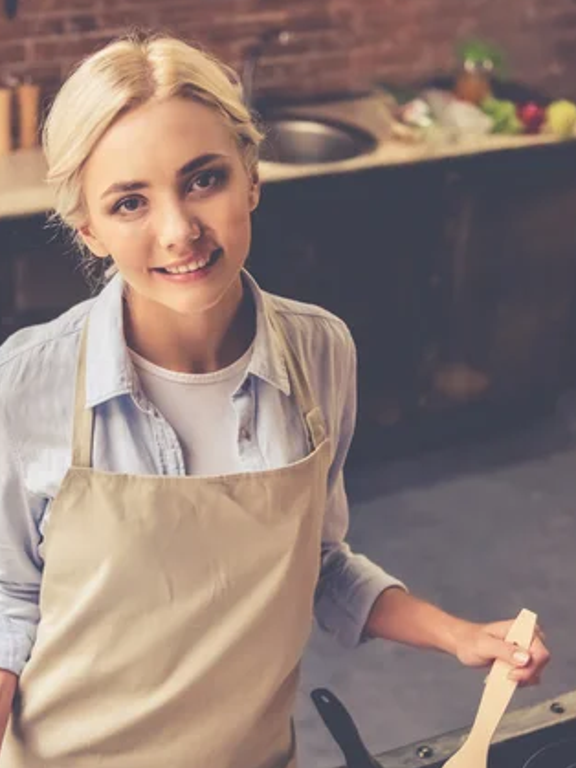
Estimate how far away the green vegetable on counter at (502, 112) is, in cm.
462.5
